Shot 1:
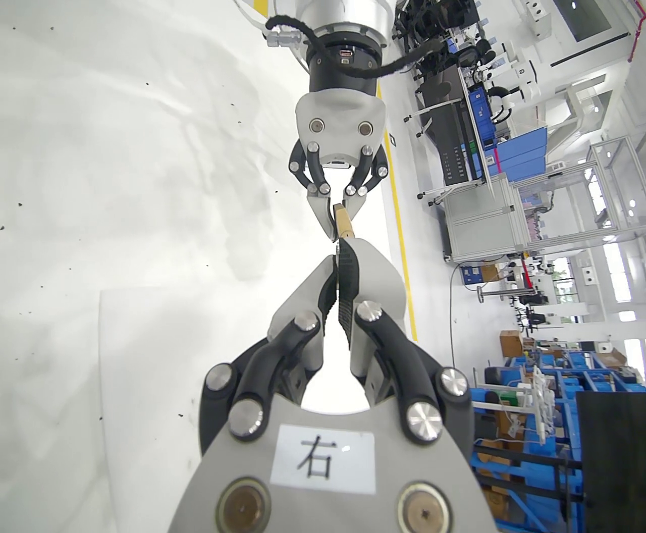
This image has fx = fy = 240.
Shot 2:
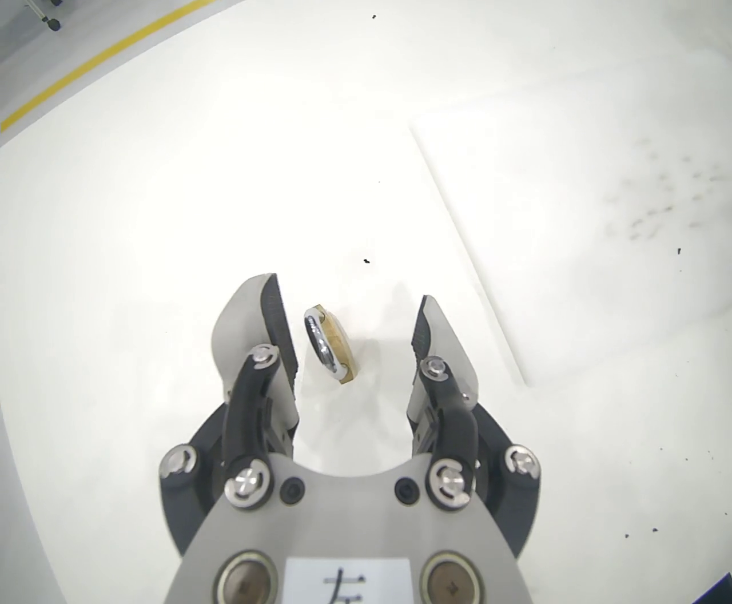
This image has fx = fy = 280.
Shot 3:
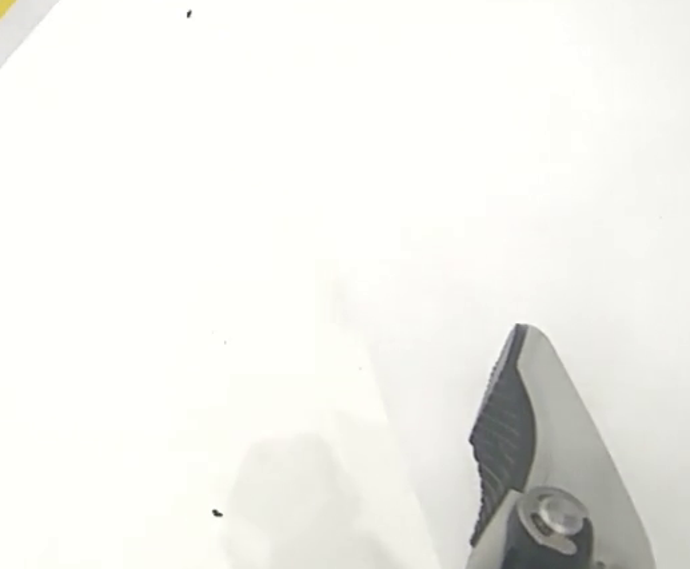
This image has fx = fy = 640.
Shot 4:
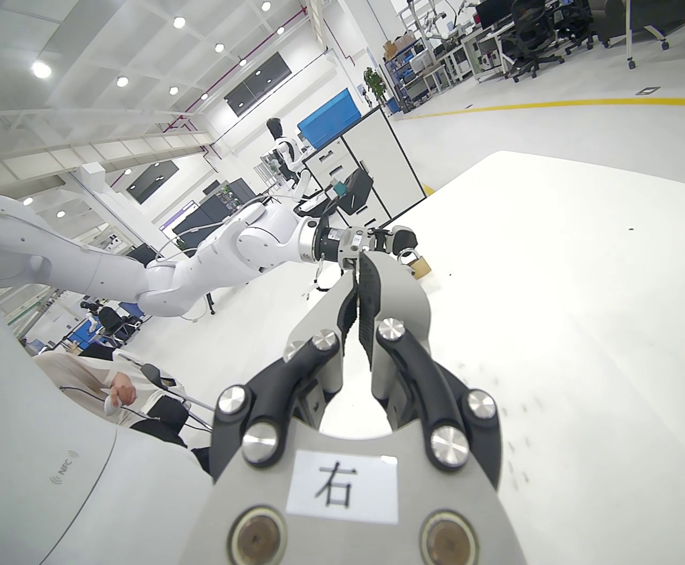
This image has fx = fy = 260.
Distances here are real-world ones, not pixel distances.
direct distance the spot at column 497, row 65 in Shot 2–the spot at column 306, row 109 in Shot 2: 15.4 cm
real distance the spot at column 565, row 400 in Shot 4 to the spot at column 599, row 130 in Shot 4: 234.7 cm
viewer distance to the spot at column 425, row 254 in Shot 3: 21.5 cm
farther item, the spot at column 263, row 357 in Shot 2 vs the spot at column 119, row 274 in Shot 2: the spot at column 119, row 274 in Shot 2
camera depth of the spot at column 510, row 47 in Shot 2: 20.5 cm
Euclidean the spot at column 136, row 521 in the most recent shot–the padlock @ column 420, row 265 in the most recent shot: 53.1 cm
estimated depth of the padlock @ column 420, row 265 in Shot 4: 44.4 cm
